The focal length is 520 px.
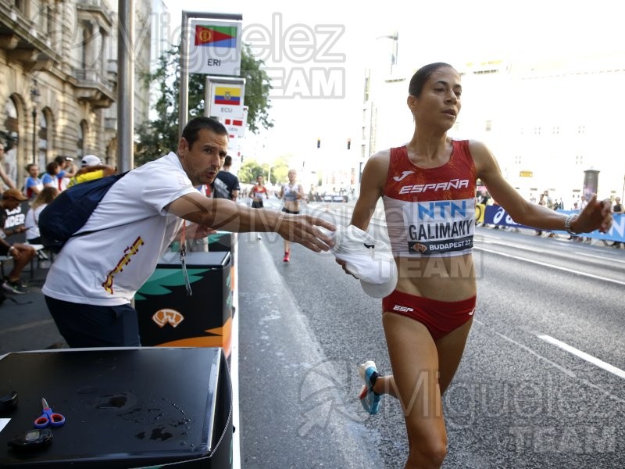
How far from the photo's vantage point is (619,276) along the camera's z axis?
1119 cm

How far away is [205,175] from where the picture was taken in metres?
2.73

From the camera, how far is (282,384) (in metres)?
4.34

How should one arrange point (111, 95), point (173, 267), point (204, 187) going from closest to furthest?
point (173, 267), point (204, 187), point (111, 95)

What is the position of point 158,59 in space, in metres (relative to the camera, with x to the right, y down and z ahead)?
(-8.43, -9.60, 28.63)

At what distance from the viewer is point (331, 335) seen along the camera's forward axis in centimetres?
576

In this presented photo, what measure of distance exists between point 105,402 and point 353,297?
6.40m

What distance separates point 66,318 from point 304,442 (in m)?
1.66

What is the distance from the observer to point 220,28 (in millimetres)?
9016

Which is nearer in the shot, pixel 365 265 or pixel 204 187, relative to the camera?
pixel 365 265

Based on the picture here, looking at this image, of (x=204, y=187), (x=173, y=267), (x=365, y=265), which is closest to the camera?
(x=365, y=265)

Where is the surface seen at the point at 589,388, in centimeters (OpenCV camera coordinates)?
(230, 128, 424)

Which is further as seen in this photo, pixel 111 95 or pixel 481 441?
pixel 111 95

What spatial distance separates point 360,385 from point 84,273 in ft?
8.39

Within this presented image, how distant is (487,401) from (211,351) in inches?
101

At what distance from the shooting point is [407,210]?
2.74 meters

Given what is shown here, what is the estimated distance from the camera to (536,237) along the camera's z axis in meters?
24.1

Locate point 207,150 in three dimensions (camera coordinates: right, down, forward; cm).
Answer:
(-54, -43, 267)

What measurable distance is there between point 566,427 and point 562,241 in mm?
20513

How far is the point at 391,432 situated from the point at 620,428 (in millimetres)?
1575

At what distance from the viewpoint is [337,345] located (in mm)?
5385

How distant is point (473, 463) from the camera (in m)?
3.01

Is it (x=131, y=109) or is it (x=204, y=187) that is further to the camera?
(x=204, y=187)
